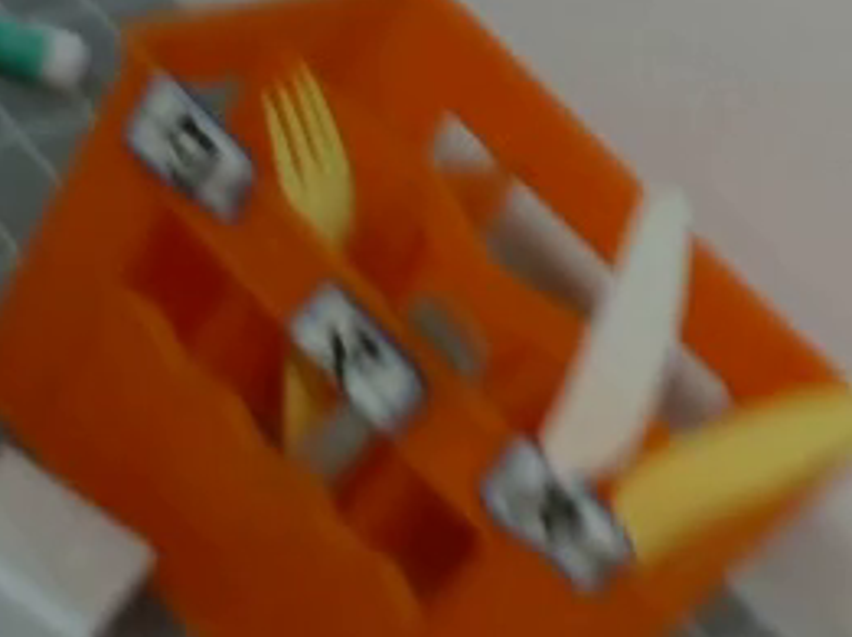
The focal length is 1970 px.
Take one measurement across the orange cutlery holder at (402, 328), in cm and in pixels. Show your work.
Physical size ≈ 17.2 cm
Opposite edges: (154, 548), (605, 151)
Apparent size = √((605 - 154)² + (548 - 151)²) = 601 px
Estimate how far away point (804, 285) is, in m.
0.613
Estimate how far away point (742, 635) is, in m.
0.639
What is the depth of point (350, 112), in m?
0.512
